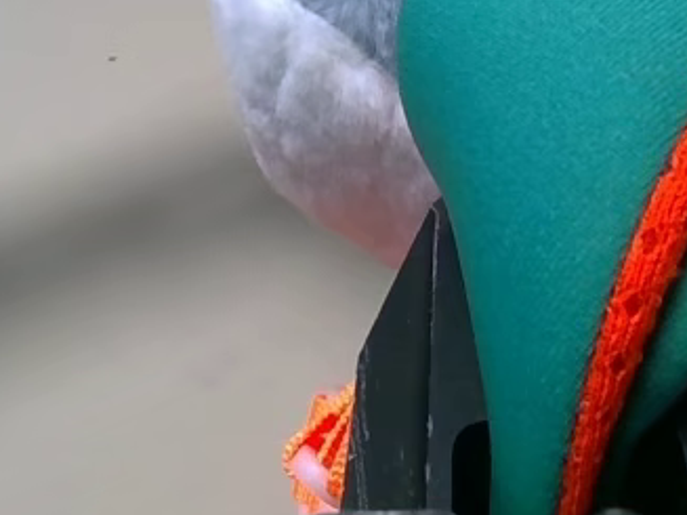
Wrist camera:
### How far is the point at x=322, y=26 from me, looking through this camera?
~119 millimeters

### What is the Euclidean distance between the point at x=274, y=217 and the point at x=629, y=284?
~336 millimeters

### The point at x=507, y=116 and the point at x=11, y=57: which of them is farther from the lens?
the point at x=11, y=57

